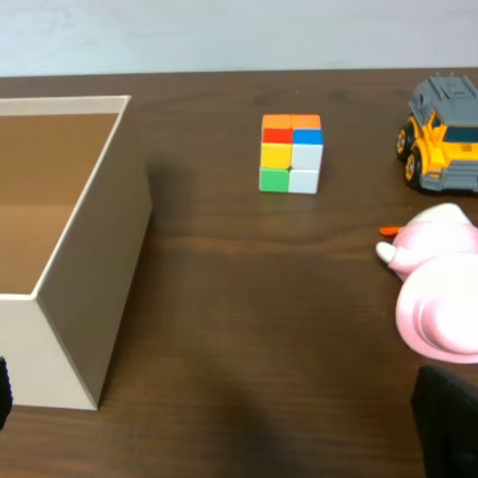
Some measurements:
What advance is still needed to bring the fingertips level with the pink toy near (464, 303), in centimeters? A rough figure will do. roughly 12 centimeters
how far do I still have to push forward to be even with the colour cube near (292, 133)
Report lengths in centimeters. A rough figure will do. roughly 29 centimeters
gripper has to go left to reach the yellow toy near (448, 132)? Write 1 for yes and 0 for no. 0
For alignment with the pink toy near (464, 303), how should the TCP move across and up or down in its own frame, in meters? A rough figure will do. right: 0.13 meters, down: 0.05 meters
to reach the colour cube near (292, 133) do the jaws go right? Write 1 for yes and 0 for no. 1
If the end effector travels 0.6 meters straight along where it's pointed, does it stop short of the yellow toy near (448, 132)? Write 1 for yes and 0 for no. 0
